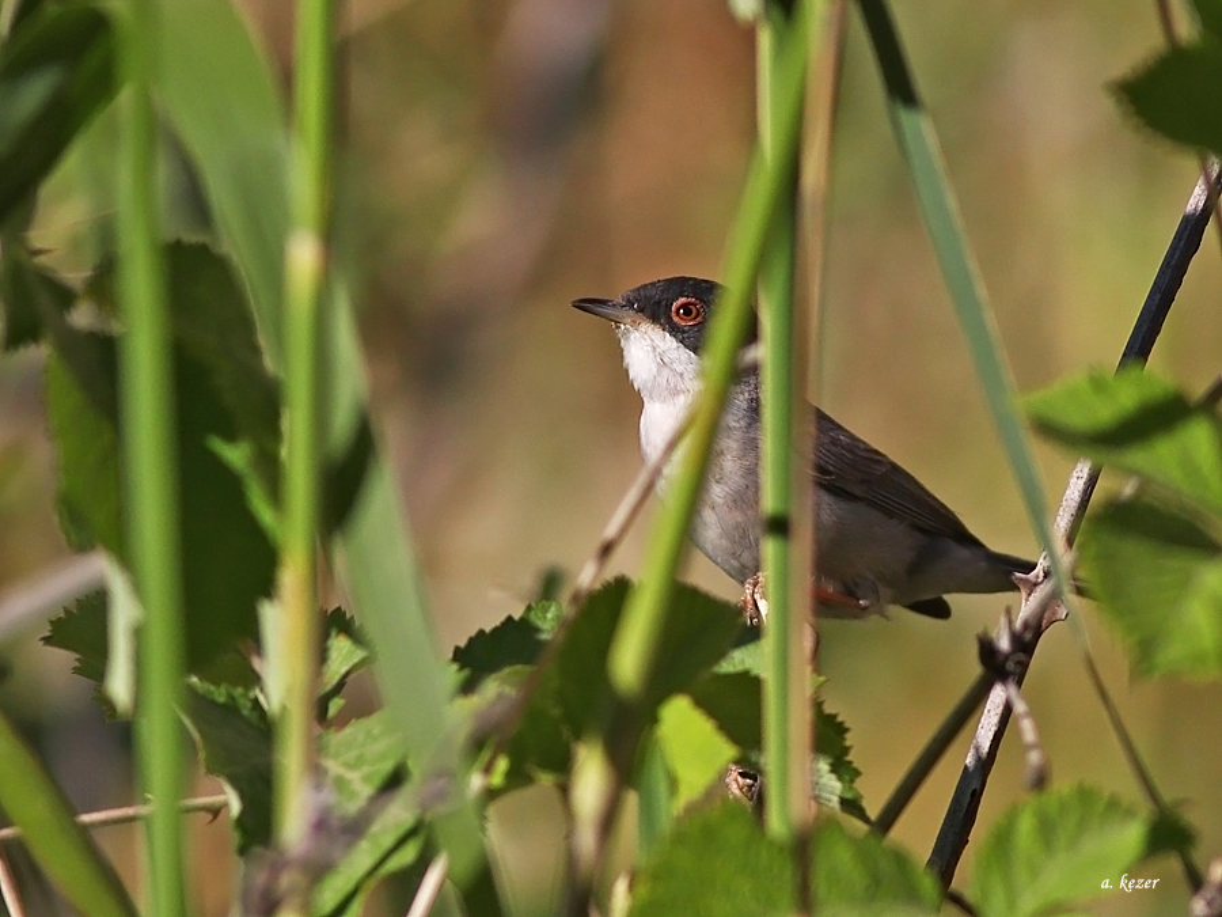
[request] Depth ordering question: the small bird perched at [850, 477] in front of the surface at [292, 273] relative to the camera? Reply YES or NO.
[reply] NO
[request] Depth ordering question: the surface at [1221, 772] in front of the surface at [1179, 655] relative to the camera? Reply YES or NO.
[reply] NO
[request] Tell me the distance from the camera to the surface at [1213, 19]. I need it in m.
[reply] 0.243 m
[request] how far is it the surface at [1179, 655] to the small bird perched at [850, 477]
I need it in m.
[reply] 0.297 m
